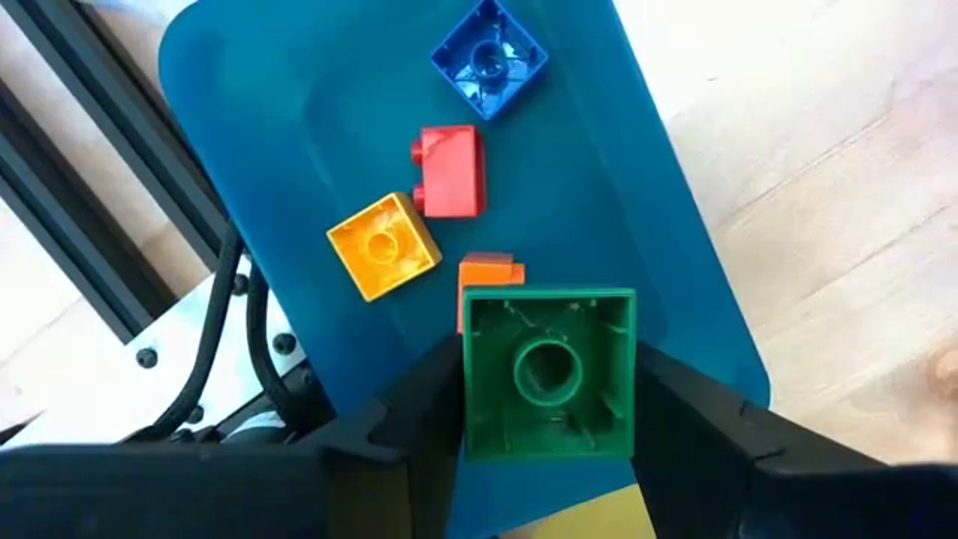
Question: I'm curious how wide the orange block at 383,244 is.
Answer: 3.4 cm

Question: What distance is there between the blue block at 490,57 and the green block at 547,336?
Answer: 12.8 cm

